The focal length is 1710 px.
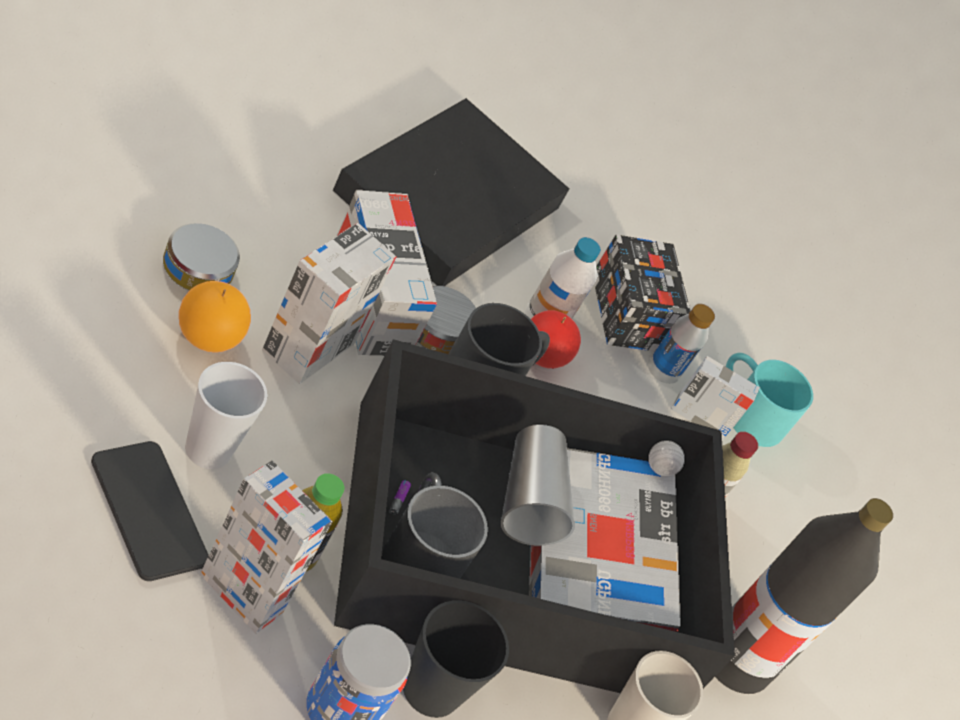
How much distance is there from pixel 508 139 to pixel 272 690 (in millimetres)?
886

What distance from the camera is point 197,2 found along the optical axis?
2.295 m

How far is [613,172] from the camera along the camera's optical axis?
2385 millimetres

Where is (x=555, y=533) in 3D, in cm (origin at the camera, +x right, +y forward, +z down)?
(8.2, 185.3, 18.8)

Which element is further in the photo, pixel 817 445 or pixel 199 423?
pixel 817 445

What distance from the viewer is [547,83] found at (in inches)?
96.66

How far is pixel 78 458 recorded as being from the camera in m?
1.788

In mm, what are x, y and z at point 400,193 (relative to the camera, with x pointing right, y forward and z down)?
(-100, 2145, -209)

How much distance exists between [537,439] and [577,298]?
289 millimetres

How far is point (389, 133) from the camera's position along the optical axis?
227.0cm

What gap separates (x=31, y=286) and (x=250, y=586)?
1.499 ft

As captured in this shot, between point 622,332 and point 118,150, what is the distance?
0.660m

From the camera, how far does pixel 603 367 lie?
84.38 inches

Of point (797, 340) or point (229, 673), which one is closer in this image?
point (229, 673)

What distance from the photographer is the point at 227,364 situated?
179.3 centimetres

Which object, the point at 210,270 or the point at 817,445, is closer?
the point at 210,270

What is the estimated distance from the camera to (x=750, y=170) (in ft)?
8.198
